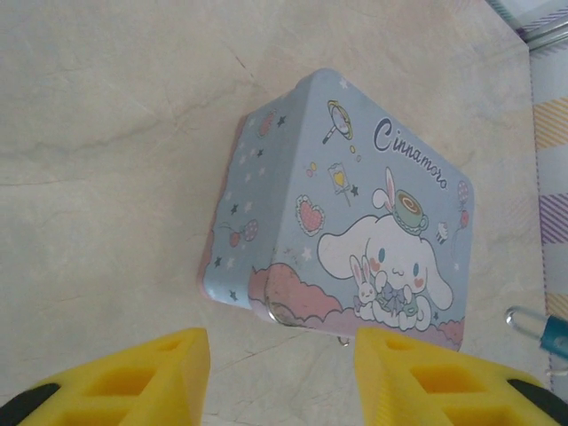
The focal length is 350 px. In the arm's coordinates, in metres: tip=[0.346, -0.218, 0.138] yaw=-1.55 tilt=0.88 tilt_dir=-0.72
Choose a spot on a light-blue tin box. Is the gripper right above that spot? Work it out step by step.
Light-blue tin box: at (346, 204)
Spot straight below the gripper: (138, 308)
Gap right in the picture ≈ 0.075 m
Gap up in the picture ≈ 0.052 m
Picture right, in the arm's axes = (cos(yaw), sin(yaw)) = (cos(-1.55), sin(-1.55)) = (0.021, -1.000)
Picture up, in the arm's axes = (-sin(yaw), cos(yaw)) = (1.000, 0.021)
Move = gap right × picture right + gap up × picture up = 0.075 × (0.021, -1.000) + 0.052 × (1.000, 0.021) = (0.054, -0.074) m
Target = tip + move = (0.346, -0.218) + (0.054, -0.074) = (0.400, -0.292) m
Distance to move = √(0.054² + (-0.074)²) = 0.092 m
Lined up (within 0.02 m)? 0.092 ≥ 0.02, so no
